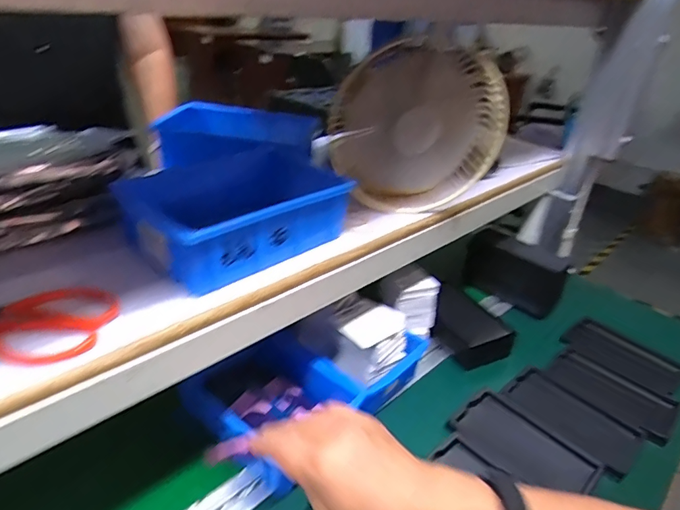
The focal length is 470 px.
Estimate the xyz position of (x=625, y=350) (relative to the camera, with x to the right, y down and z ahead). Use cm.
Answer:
(45.1, 15.1, 74.6)

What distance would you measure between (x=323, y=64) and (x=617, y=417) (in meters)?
2.563

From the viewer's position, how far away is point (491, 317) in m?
0.714

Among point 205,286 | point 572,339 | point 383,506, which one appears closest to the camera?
point 383,506

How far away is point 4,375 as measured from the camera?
30.5 centimetres

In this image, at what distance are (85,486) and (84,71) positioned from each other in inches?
25.10

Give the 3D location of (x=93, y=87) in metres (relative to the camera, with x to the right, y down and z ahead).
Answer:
(-0.422, -0.288, 0.810)

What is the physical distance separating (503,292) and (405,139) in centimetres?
39.7

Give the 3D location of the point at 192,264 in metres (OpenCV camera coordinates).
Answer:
(-0.120, 0.008, 0.385)

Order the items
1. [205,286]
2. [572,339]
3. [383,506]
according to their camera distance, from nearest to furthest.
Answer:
1. [383,506]
2. [205,286]
3. [572,339]

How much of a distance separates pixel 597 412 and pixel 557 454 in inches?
4.36

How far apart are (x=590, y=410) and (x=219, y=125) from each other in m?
0.636

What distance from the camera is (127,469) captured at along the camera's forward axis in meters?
0.603

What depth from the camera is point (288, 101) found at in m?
1.079

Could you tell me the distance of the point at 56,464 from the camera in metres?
0.567

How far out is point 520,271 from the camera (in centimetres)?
79.9

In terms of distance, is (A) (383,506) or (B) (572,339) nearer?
(A) (383,506)

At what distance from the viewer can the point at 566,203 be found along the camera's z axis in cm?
84.6

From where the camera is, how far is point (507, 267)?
80.6 centimetres

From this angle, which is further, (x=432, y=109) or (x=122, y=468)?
(x=122, y=468)

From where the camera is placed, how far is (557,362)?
26.48 inches

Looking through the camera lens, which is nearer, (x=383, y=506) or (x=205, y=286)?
(x=383, y=506)

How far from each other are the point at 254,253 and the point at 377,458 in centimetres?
19.8
